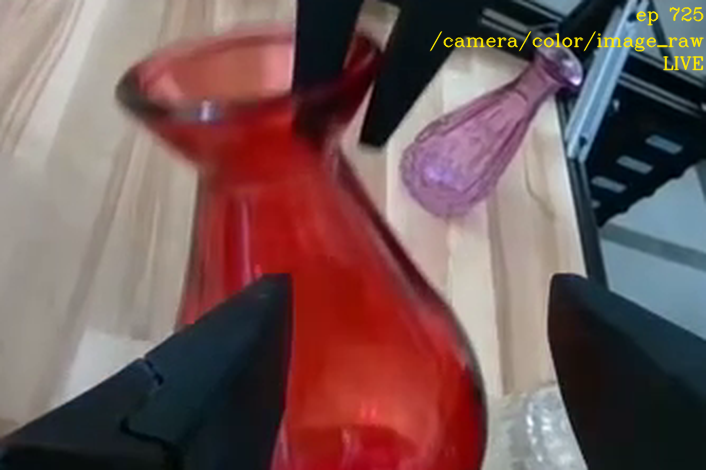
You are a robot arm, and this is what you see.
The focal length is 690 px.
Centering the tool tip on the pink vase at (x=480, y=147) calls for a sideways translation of 68 millimetres to the right.
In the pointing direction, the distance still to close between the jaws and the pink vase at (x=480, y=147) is 369 millimetres.
